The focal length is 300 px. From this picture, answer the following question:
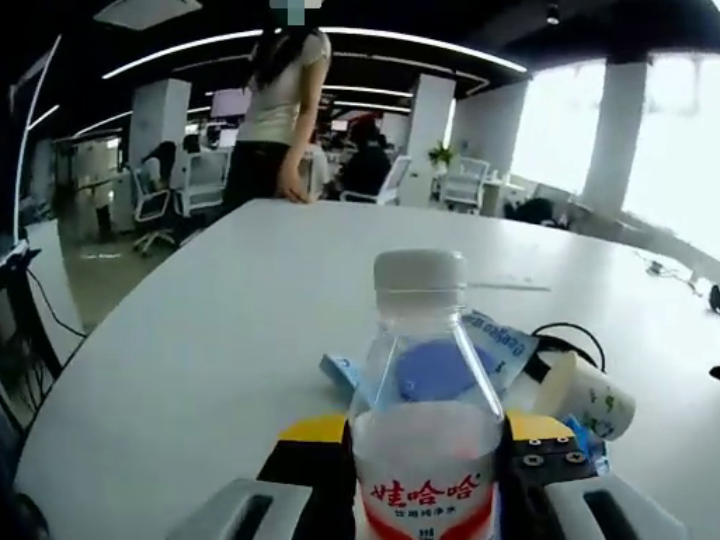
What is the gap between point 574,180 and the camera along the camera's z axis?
8.561ft

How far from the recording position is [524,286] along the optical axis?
481 mm

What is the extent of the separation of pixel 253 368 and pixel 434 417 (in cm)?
23.5

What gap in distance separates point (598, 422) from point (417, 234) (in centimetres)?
59.4

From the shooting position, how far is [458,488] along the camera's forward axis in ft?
0.24

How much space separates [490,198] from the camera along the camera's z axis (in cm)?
311.3

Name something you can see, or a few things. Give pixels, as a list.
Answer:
- clear water bottle [424,463]

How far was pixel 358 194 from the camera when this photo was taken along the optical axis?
2164mm

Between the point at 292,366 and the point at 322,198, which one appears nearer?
the point at 292,366

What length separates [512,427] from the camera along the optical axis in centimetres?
7.7

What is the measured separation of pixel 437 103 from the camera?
5.02 m

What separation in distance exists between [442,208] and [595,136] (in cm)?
195.8

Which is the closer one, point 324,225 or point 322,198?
point 324,225

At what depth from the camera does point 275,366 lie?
0.903 ft

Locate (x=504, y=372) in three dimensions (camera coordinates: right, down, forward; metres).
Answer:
(0.143, 0.104, 0.262)

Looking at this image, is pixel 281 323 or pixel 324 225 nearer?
pixel 281 323

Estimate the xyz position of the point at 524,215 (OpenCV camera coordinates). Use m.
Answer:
(1.495, -0.535, 2.427)

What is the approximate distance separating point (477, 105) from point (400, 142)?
5.698ft
